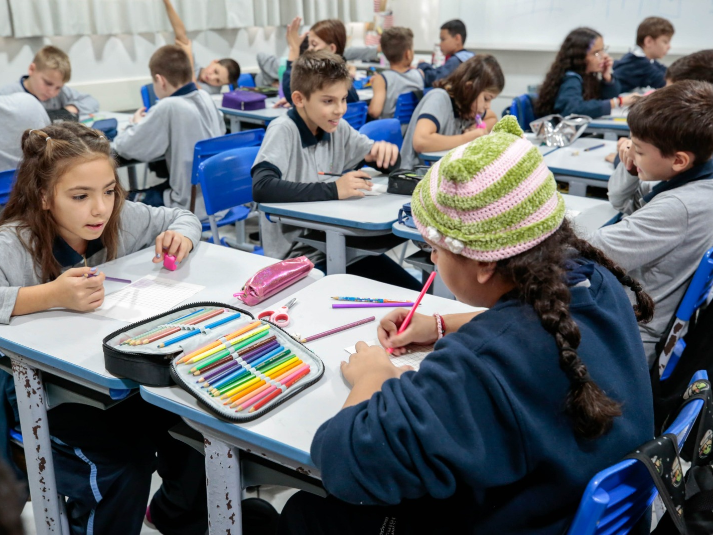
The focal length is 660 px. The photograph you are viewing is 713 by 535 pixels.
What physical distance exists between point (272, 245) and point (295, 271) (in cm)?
84

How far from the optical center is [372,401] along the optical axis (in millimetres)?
925

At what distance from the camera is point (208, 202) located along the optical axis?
8.24 ft

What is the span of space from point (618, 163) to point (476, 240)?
1980 mm

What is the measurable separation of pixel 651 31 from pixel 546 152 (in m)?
2.58

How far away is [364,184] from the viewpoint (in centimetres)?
235

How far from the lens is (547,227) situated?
939mm

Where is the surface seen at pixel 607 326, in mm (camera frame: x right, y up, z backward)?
(358, -85, -943)

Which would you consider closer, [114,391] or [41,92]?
[114,391]

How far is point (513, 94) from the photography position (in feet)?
24.1

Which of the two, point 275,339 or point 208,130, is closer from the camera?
point 275,339

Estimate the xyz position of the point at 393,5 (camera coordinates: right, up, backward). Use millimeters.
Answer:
(432, 3103, -7767)

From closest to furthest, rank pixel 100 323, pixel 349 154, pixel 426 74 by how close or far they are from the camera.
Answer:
pixel 100 323
pixel 349 154
pixel 426 74

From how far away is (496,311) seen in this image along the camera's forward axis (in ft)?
3.05

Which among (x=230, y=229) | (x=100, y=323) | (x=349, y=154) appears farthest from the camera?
(x=230, y=229)

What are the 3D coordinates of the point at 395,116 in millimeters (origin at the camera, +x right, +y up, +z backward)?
(264, 1021, -4432)

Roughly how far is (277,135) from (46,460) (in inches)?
55.6

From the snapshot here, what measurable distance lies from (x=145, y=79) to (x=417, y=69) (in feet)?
8.27

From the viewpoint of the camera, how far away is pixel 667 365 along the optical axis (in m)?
1.90

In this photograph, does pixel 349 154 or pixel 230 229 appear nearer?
pixel 349 154

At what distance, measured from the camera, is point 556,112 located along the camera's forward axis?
422 centimetres

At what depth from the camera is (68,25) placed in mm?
5308

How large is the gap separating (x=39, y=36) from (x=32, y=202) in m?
4.40
